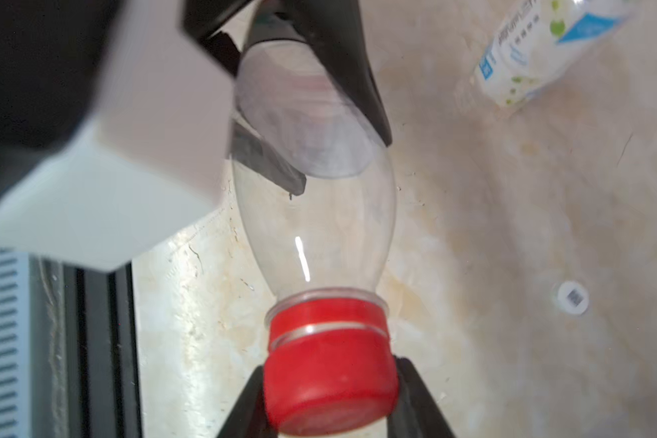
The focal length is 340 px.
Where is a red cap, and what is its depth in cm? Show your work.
Location: (329, 367)
Opposite edges: (317, 298), (337, 432)
Span in pixels = √((337 - 317)² + (432 - 298)²) = 135 px
Physical span ≈ 3.1 cm
Distance from the camera = focal length · physical span / span in pixels = 340 · 3.1 / 135 = 7.8 cm
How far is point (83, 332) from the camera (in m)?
0.32
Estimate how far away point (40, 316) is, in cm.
31.5
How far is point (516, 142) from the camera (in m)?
0.36
